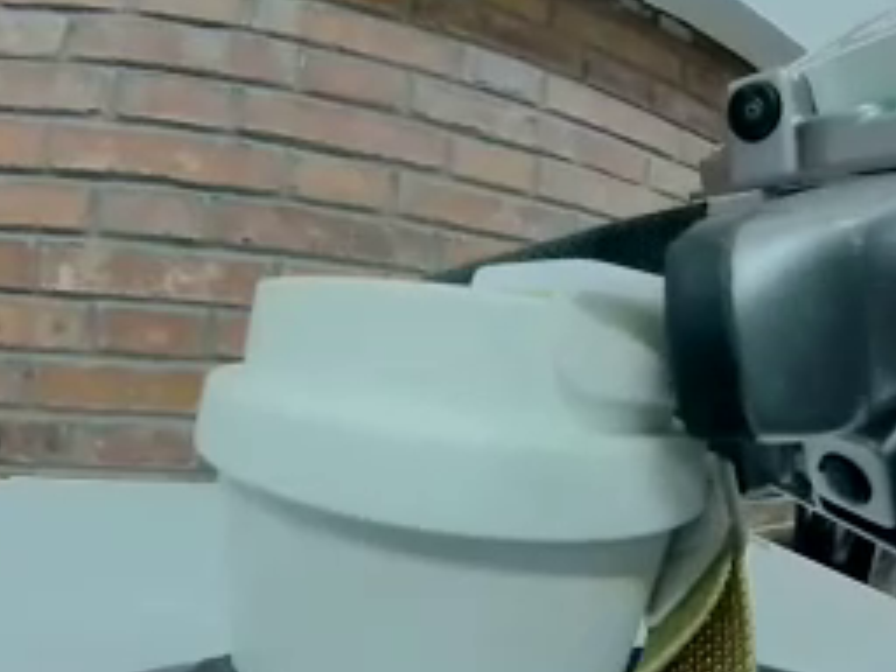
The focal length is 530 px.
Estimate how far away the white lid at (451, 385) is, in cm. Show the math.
True size ≈ 2.3 cm
Opposite edges: (451, 288), (451, 530)
Size in pixels = 530 - 288 = 242 px
Distance = focal length · true size / size in pixels = 530 · 2.3 / 242 = 5.0 cm
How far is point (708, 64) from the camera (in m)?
0.681
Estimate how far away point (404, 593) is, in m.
0.055
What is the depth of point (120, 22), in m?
0.418
